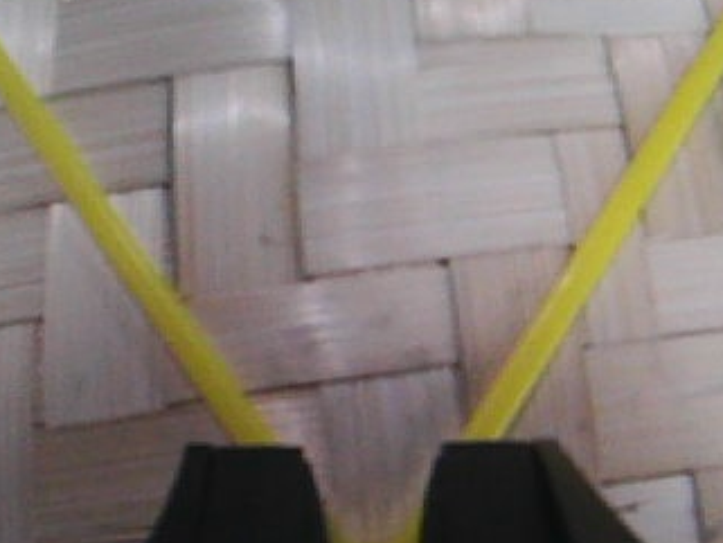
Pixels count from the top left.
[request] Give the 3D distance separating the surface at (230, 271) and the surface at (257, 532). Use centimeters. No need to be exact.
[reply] Approximately 5 cm.
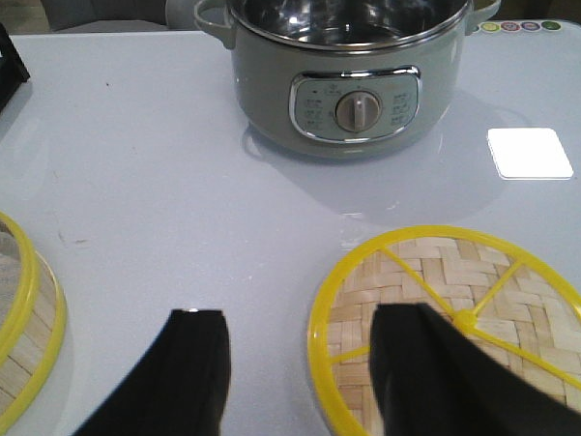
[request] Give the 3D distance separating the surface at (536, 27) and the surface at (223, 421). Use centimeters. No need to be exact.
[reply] Approximately 67 cm.
